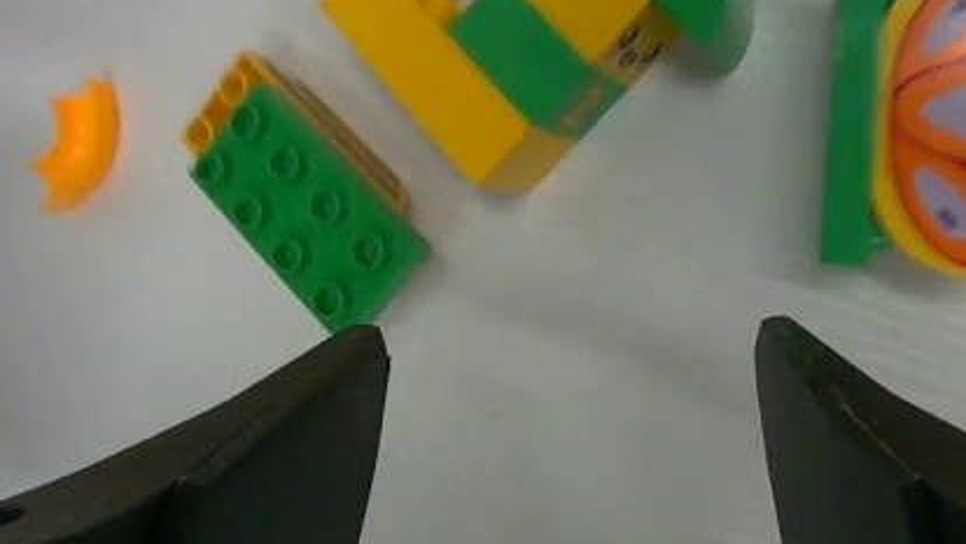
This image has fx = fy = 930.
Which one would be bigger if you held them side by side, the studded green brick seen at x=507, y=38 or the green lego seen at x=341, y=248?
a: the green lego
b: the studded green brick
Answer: a
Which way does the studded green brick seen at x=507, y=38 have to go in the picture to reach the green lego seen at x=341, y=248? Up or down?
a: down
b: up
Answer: a
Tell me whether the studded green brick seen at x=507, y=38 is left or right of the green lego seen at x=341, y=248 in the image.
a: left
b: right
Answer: b
